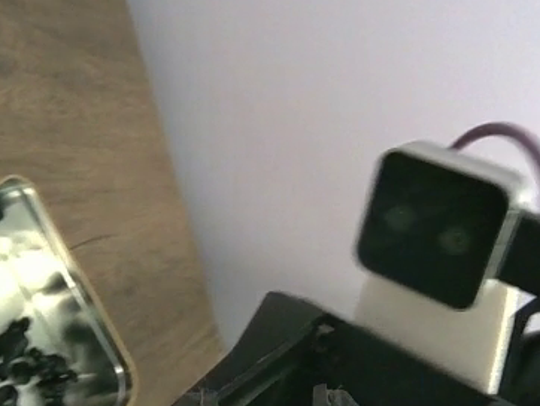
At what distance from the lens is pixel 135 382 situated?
1.393ft

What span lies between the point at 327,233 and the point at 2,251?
408 millimetres

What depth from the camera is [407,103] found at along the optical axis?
67.8cm

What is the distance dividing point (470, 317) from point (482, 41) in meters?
0.547

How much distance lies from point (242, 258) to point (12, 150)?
361 mm

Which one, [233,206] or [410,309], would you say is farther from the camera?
[233,206]

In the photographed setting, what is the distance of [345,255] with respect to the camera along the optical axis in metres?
0.716

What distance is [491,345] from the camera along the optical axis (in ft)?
0.578

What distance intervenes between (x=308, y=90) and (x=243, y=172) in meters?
0.128

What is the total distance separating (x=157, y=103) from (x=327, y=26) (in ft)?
0.770

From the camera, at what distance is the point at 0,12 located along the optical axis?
1.541 ft

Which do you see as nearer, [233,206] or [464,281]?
[464,281]

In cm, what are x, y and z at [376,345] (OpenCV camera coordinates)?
(3.3, 4.4, 17.9)

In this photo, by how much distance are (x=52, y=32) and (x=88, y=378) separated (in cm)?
31.2

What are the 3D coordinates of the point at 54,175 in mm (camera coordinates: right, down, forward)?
(-180, -23, 484)

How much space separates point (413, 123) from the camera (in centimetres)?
67.9

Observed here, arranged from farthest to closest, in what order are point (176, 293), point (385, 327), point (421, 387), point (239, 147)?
1. point (239, 147)
2. point (176, 293)
3. point (385, 327)
4. point (421, 387)

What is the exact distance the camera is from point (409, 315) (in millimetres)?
189

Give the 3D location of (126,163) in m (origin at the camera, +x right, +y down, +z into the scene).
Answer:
(-0.148, -0.040, 0.598)

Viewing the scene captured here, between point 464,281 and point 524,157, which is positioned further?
point 524,157

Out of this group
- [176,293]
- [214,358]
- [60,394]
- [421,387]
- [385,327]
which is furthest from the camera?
[214,358]

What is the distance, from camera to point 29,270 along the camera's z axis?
408 millimetres

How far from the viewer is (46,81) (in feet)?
1.665
